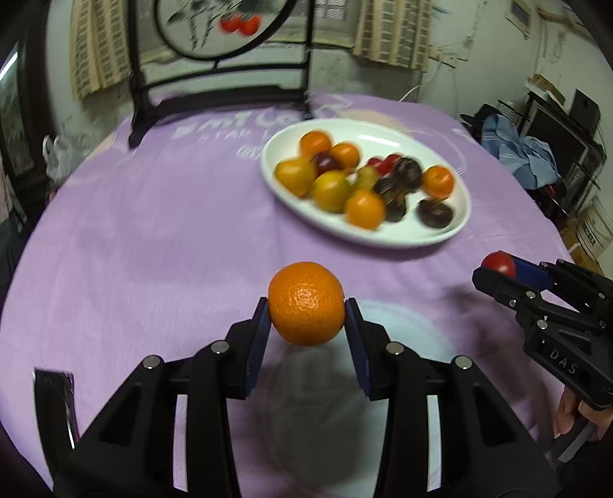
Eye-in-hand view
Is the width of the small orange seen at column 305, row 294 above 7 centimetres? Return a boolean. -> False
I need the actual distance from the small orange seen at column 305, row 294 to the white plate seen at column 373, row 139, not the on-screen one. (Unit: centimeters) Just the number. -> 31.1
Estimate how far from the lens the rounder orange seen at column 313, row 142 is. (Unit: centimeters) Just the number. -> 26.8
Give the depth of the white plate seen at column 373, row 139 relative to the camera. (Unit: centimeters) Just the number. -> 33.2
